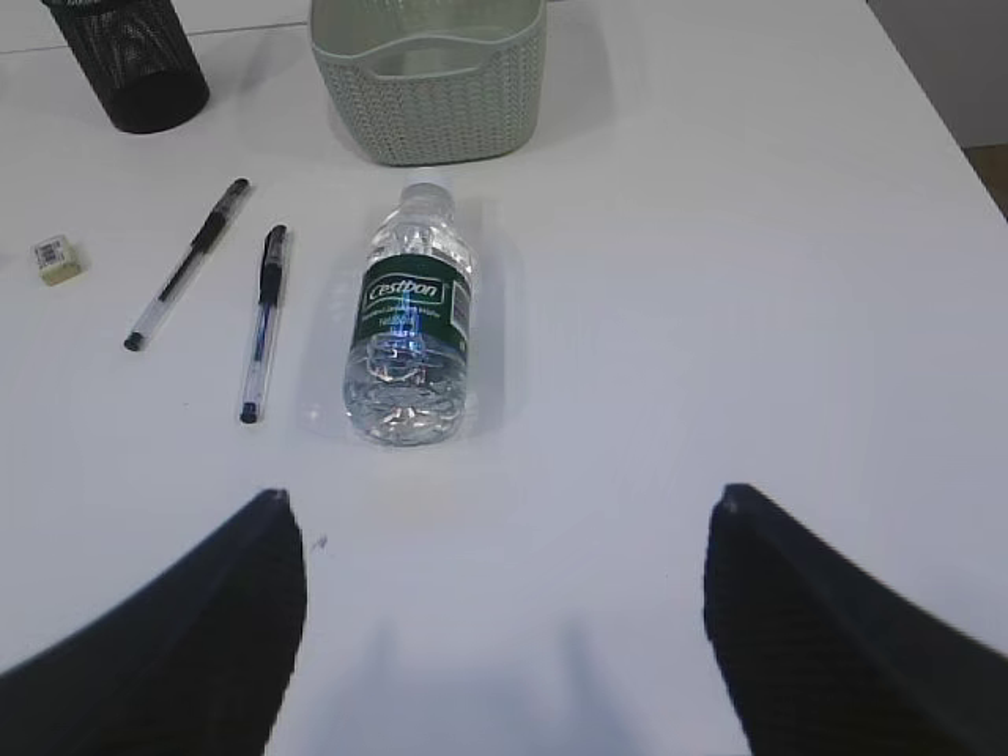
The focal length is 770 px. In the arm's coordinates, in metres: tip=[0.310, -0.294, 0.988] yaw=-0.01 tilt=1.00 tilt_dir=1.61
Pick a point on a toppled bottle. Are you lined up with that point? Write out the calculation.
Toppled bottle: pixel (413, 323)
Going straight down, the gripper lands at: (533, 718)
Error right in the picture ~ -0.051 m
Error up in the picture ~ 0.168 m
Picture right, in the arm's axes = (cos(yaw), sin(yaw)) = (cos(-0.01), sin(-0.01)) = (1.000, -0.010)
Picture up, in the arm's axes = (-sin(yaw), cos(yaw)) = (0.010, 1.000)
Move = error right * picture right + error up * picture up = -0.051 * (1.000, -0.010) + 0.168 * (0.010, 1.000) = (-0.049, 0.169) m
New position = tip + move = (0.310, -0.294) + (-0.049, 0.169) = (0.261, -0.125) m
Length of the move = sqrt((-0.049)**2 + 0.169**2) = 0.176 m
Lined up (within 0.02 m)? 0.176 >= 0.02, so no
